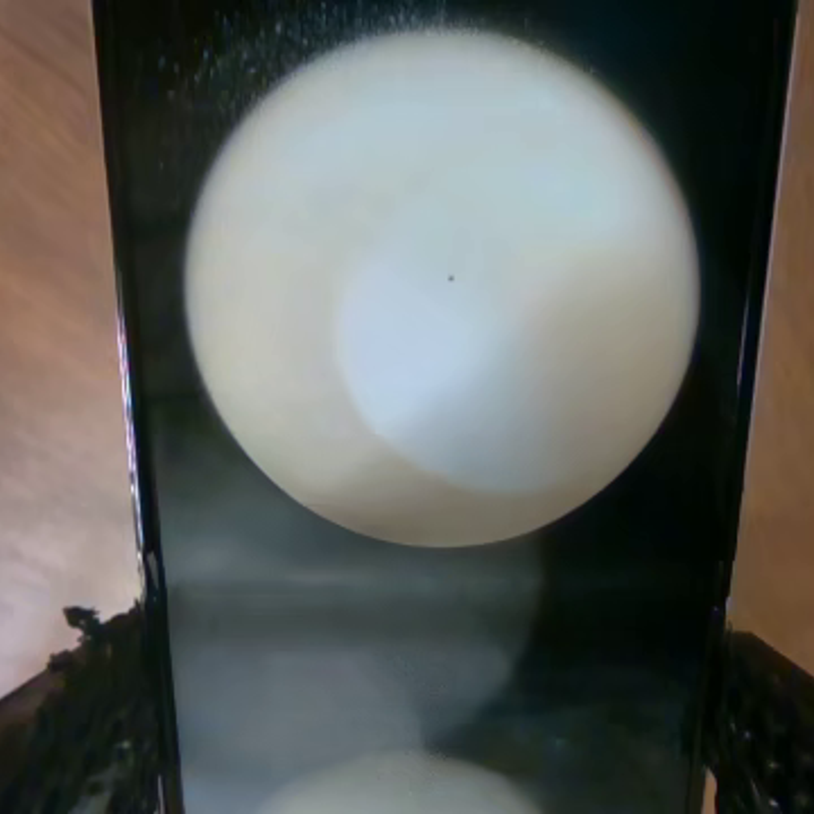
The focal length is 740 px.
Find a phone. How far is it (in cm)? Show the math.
Pixel: (475, 677)
Edge pixels: (130, 407), (749, 407)
Size in pixels = 749 - 130 = 619 px
Actual size: about 7.1 cm
Distance from the camera = focal length * actual size / size in pixels = 740 * 7.1 / 619 = 8.5 cm
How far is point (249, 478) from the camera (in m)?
0.084
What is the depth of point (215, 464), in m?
0.084
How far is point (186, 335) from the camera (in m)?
0.083
